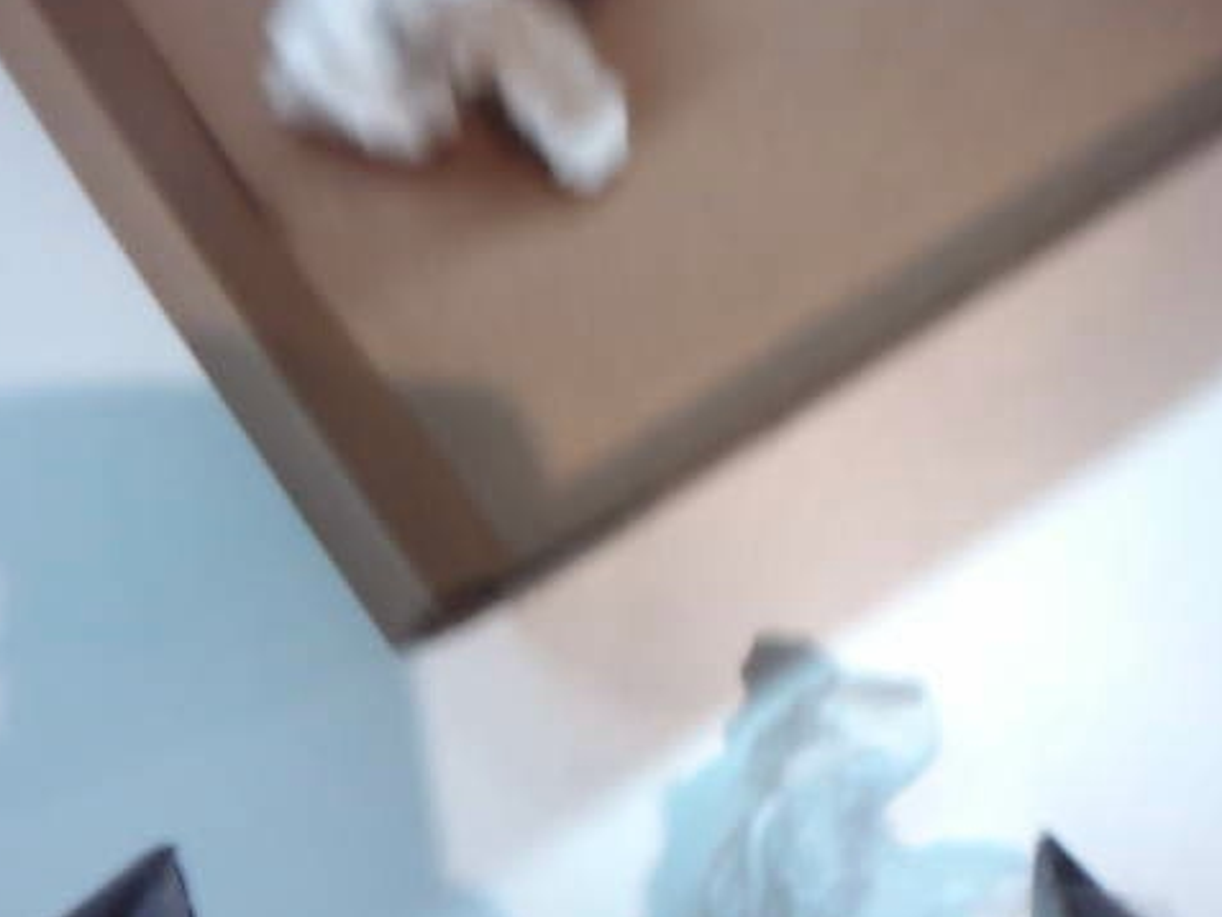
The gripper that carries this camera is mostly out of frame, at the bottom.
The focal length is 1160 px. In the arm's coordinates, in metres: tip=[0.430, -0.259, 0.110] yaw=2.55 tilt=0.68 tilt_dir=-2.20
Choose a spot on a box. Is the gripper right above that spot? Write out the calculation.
Box: pixel (915, 32)
Going straight down, the gripper lands at: (635, 775)
Error right in the picture ≈ 0.039 m
Error up in the picture ≈ 0.112 m
Picture right, in the arm's axes = (cos(yaw), sin(yaw)) = (cos(2.55), sin(2.55)) = (-0.830, 0.558)
Picture up, in the arm's axes = (-sin(yaw), cos(yaw)) = (-0.558, -0.830)
Move = error right × picture right + error up × picture up = 0.039 × (-0.830, 0.558) + 0.112 × (-0.558, -0.830) = (-0.095, -0.071) m
Target = tip + move = (0.430, -0.259) + (-0.095, -0.071) = (0.335, -0.330) m
Distance to move = √((-0.095)² + (-0.071)²) = 0.119 m
Lined up (within 0.02 m)? 0.119 ≥ 0.02, so no
